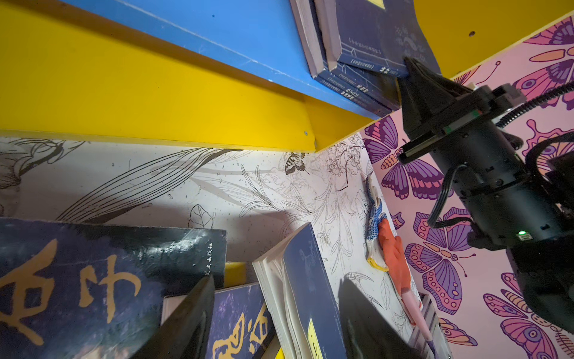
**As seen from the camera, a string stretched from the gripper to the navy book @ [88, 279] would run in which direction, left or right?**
left

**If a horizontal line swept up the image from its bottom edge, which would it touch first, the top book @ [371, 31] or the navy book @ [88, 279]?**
the navy book

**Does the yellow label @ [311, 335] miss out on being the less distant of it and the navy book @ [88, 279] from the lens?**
yes

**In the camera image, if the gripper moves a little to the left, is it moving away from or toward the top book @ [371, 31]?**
away from

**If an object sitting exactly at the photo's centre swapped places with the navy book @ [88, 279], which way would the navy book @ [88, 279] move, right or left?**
right

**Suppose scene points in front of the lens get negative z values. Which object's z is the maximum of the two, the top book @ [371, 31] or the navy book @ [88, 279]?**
the navy book

